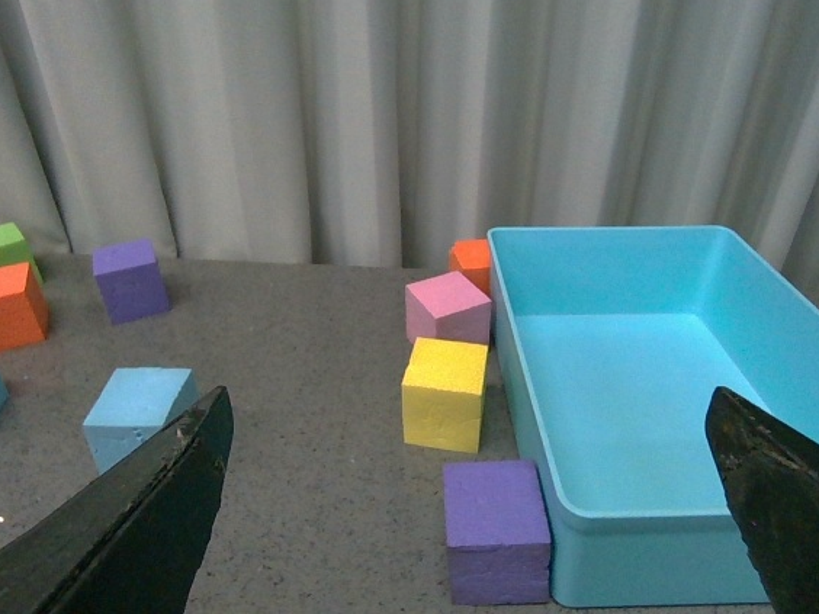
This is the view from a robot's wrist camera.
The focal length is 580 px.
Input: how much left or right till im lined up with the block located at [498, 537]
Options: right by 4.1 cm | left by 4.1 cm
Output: right by 4.1 cm
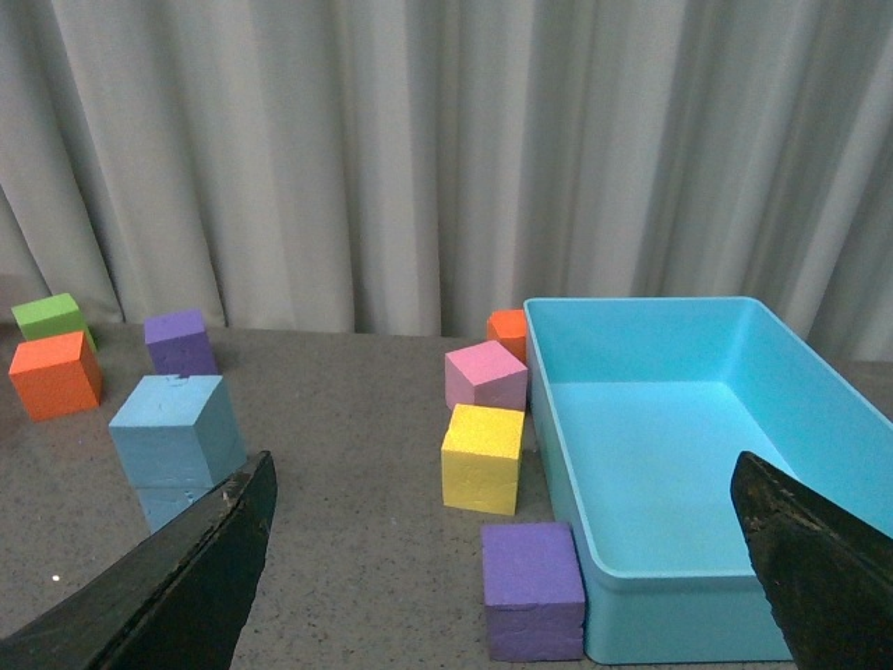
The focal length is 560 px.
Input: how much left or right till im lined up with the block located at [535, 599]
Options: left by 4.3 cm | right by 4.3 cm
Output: right by 4.3 cm
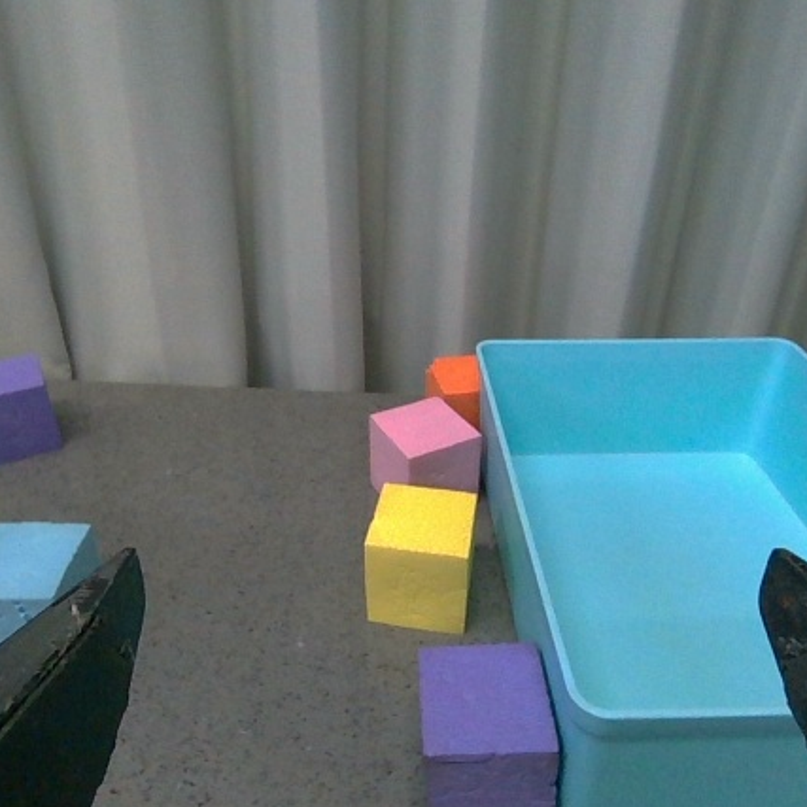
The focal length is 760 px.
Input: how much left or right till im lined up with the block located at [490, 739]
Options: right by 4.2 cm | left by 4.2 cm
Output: right by 4.2 cm
